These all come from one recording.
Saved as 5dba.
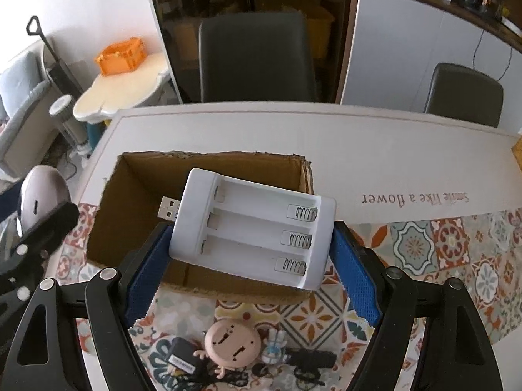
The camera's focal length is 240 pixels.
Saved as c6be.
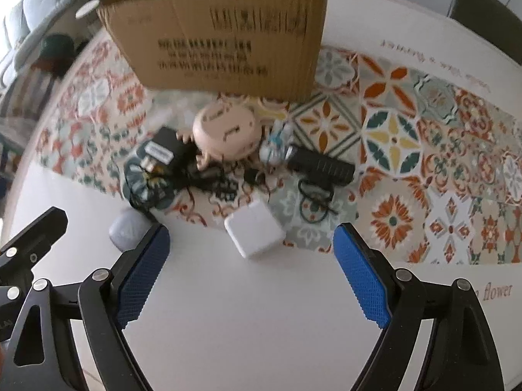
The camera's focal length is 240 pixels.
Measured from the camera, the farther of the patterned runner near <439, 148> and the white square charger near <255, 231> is the patterned runner.
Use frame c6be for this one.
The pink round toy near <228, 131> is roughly 72mm across.
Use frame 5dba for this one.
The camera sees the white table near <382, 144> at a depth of 449mm.
